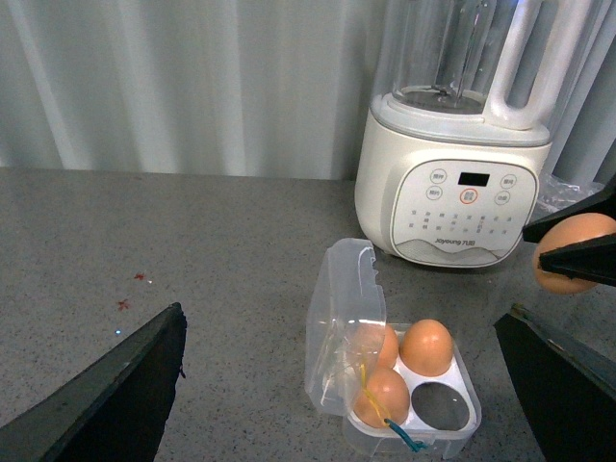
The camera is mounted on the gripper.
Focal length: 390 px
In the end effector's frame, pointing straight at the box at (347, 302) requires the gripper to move down.
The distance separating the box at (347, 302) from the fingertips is 12.6 centimetres.
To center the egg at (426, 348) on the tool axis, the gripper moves 8.9 centimetres to the right and 16.5 centimetres down.
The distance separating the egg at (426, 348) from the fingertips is 23.8 centimetres.
